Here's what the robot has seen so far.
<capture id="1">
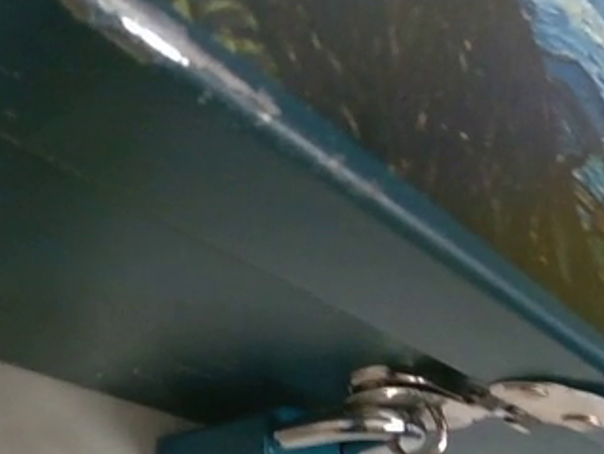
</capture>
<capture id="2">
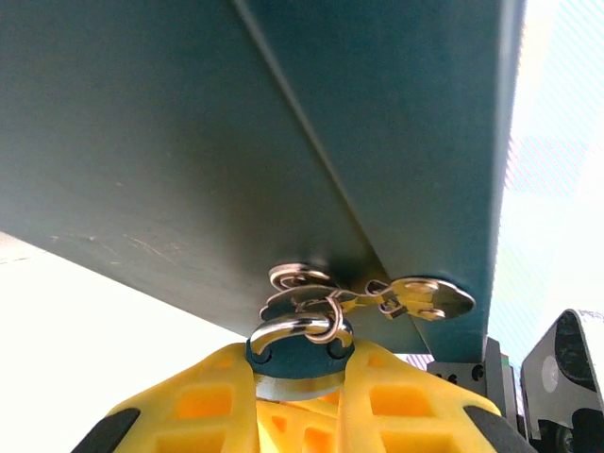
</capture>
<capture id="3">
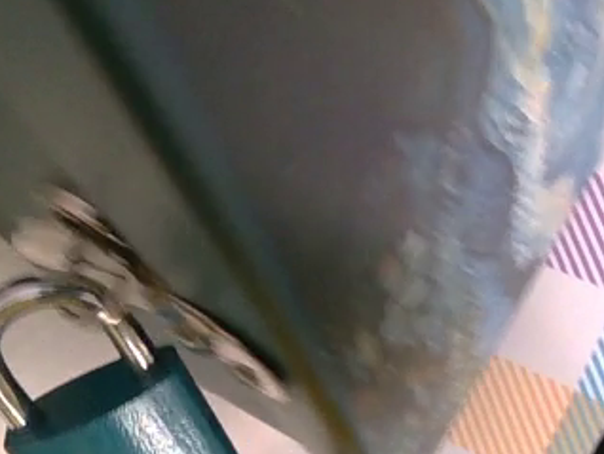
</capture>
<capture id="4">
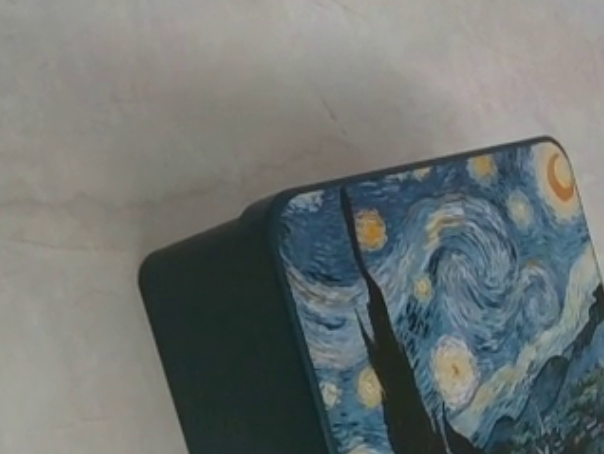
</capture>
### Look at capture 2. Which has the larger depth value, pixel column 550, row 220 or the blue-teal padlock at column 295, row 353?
Pixel column 550, row 220

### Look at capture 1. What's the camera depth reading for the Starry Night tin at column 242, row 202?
About 0.053 meters

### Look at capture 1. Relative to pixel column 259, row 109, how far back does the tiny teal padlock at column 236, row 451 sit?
About 0.064 meters

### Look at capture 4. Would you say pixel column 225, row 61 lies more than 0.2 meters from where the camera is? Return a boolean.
True

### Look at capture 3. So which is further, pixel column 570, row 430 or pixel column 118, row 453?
Pixel column 570, row 430

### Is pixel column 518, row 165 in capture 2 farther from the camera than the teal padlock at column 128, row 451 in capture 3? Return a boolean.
True

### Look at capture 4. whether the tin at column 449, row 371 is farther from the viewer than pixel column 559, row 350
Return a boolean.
False

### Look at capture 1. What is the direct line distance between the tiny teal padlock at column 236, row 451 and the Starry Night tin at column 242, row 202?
About 0.067 meters

